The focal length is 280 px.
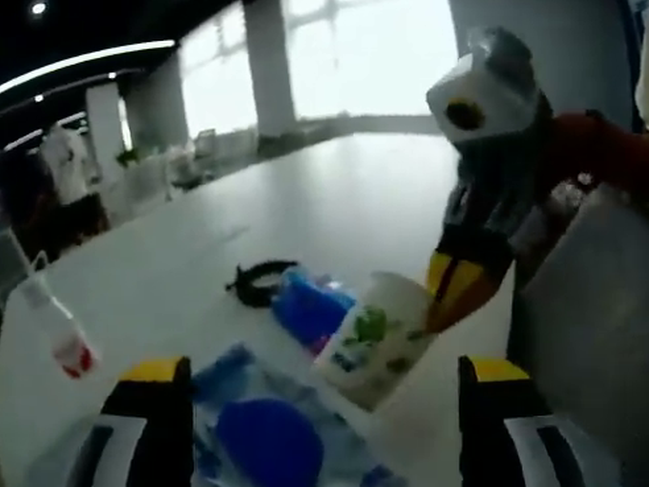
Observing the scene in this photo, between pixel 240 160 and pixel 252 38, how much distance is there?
59.89 inches

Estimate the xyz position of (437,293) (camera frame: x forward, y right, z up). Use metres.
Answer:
(0.160, 0.069, -0.031)

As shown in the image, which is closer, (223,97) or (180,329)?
(180,329)

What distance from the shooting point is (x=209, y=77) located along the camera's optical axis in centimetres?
309.7

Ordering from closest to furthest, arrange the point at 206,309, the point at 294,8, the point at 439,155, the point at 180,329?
the point at 180,329, the point at 206,309, the point at 439,155, the point at 294,8

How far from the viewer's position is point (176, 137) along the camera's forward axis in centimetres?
400.5

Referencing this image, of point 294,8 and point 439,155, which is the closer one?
point 439,155

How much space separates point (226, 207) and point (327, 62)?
2.156 meters

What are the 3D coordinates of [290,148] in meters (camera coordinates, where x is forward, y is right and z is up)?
(2.483, -0.311, 0.880)

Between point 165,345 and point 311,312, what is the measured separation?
0.207 metres

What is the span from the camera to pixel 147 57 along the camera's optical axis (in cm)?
334.3

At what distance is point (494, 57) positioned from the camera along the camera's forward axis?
115mm

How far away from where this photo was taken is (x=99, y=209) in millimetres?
1999

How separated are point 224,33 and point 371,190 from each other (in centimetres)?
342.2

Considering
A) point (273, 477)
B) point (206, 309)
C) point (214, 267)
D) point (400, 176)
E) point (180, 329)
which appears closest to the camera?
point (273, 477)

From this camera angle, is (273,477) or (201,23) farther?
(201,23)

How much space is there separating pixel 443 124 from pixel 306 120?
2.757m

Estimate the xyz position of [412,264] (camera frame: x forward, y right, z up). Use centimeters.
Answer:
(42.4, 13.8, -3.3)

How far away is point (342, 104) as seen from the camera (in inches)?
93.03

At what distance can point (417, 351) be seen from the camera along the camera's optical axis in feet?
0.507

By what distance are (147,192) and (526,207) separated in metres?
2.386

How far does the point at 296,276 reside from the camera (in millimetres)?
357

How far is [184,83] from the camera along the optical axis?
11.172 feet
